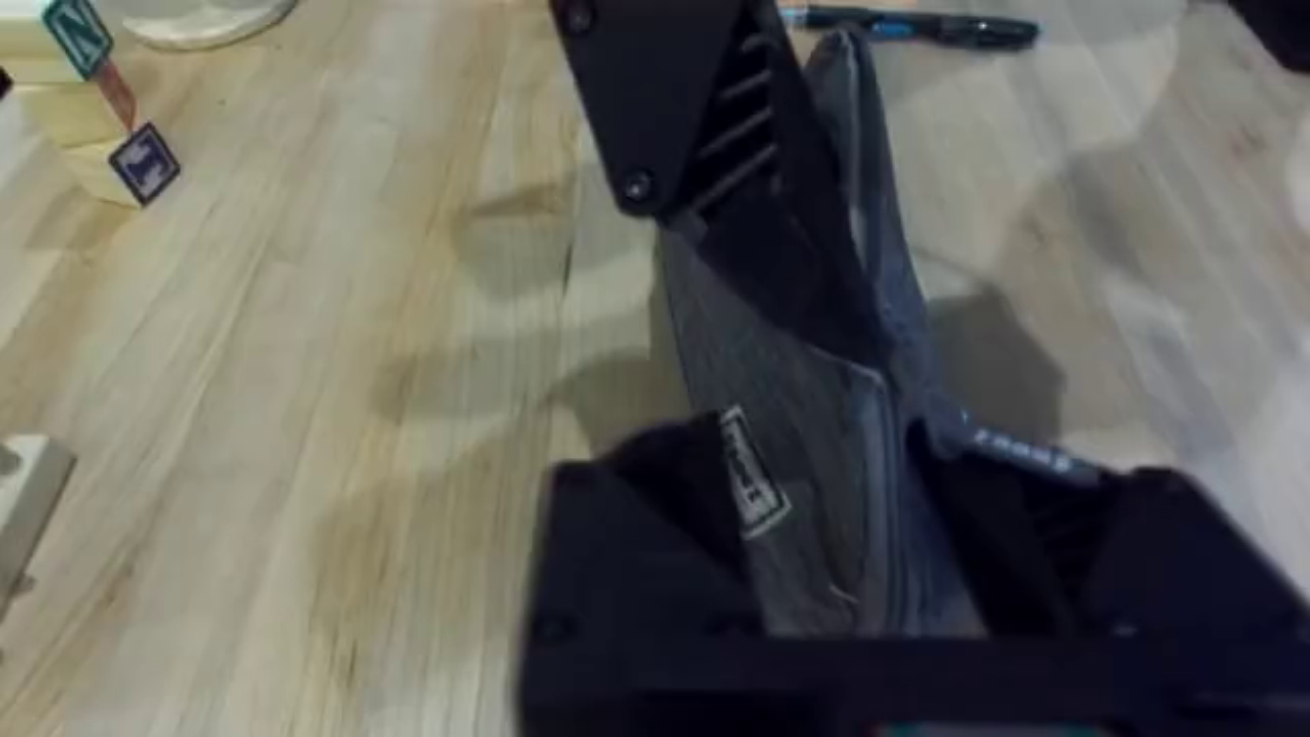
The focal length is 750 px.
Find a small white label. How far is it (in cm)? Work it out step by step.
Position in the image: (762, 500)
Opposite edges: (741, 412), (769, 529)
Apparent span = √((769 - 741)² + (529 - 412)²) = 120 px
Real span ≈ 3.4 cm
Depth = focal length × real span / apparent span = 750 × 3.4 / 120 = 21.2 cm
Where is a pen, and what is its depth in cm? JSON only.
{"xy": [967, 31], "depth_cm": 41.6}
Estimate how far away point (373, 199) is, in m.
0.352
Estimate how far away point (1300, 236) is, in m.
0.332
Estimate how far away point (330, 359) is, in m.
0.299
